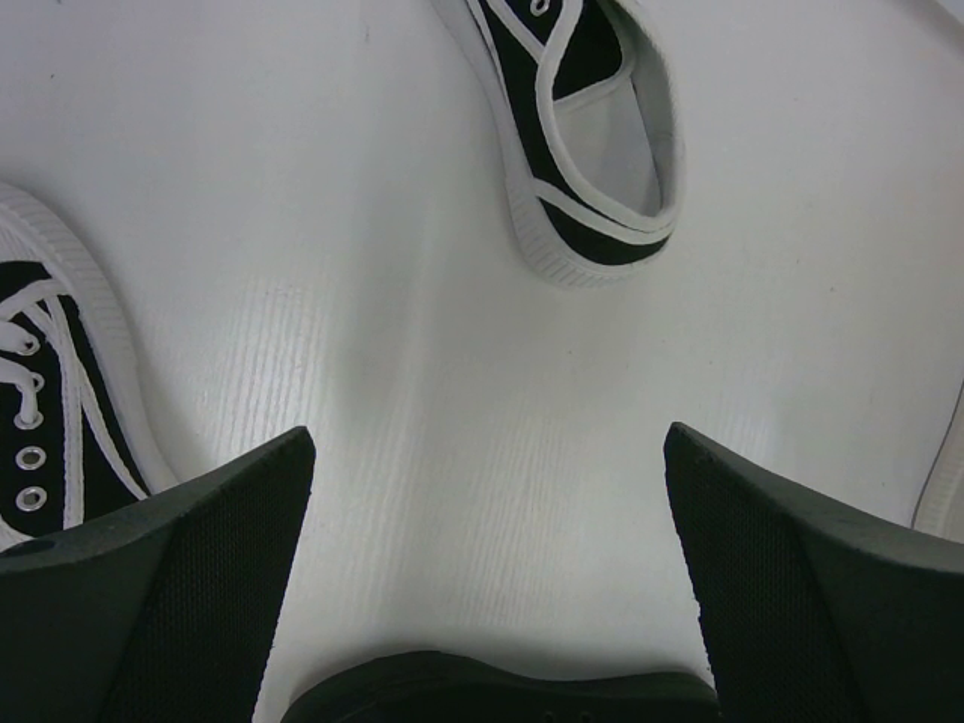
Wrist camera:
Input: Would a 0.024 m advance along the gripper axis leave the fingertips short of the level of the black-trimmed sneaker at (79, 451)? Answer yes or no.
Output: yes
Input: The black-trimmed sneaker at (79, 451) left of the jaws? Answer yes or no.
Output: yes
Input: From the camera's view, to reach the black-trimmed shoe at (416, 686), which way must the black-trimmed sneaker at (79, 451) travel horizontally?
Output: right
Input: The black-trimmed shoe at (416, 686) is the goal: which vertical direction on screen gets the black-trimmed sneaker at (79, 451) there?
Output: down
